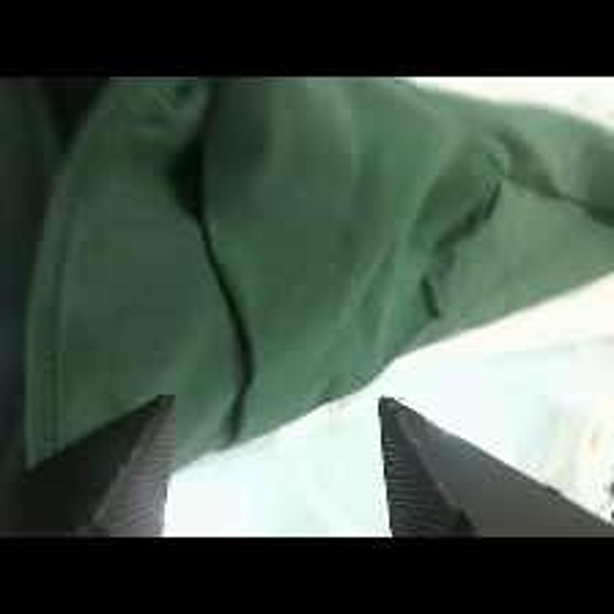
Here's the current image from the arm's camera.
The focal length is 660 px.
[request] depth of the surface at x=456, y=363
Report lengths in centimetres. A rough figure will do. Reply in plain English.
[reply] The surface at x=456, y=363 is at a depth of 42 centimetres.
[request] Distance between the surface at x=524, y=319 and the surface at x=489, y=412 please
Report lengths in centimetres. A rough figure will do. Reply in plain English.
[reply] The surface at x=489, y=412 lies at a distance from the surface at x=524, y=319 of about 7 centimetres.
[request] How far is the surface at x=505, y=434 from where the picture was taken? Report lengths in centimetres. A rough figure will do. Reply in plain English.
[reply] Seen from the camera, the surface at x=505, y=434 lies at a depth of 51 centimetres.
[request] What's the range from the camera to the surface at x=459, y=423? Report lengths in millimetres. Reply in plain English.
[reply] The z-distance from the camera to the surface at x=459, y=423 is 440 millimetres.
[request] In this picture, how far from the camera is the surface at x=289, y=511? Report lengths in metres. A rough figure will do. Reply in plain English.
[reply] The camera is separated from the surface at x=289, y=511 by 0.32 metres.
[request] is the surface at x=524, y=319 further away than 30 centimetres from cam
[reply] Yes
